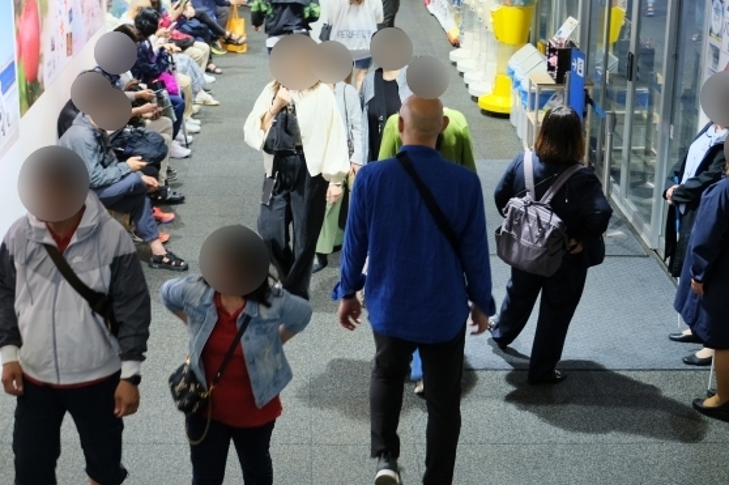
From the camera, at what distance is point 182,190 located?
929 cm

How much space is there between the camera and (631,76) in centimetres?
836

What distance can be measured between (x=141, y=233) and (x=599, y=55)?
3.93 metres

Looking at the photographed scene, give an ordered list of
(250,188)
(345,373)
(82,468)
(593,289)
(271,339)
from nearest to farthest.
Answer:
1. (271,339)
2. (82,468)
3. (345,373)
4. (593,289)
5. (250,188)

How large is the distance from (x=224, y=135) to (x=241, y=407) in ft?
22.6

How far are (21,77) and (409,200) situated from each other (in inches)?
125

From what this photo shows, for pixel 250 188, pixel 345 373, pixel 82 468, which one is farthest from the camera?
pixel 250 188

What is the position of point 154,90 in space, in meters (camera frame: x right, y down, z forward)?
(-1.50, -1.08, 8.75)

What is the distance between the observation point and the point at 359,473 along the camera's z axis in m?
5.36

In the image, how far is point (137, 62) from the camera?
28.6ft

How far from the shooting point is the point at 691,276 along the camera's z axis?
5.77 metres

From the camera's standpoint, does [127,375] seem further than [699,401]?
No

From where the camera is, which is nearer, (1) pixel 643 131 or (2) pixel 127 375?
(2) pixel 127 375

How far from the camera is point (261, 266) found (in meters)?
4.01

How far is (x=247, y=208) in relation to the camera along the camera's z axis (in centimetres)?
893

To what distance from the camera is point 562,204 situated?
19.1 ft

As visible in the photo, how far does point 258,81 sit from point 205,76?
25.0 inches

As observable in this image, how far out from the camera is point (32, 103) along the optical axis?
713 centimetres

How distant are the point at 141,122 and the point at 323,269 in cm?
172

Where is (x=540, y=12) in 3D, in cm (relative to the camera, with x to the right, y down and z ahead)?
(169, -221, 1187)

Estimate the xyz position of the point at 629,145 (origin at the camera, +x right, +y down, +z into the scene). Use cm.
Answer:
(182, -67, 855)

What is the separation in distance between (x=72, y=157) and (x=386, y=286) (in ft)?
4.18

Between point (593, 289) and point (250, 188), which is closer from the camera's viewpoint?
point (593, 289)
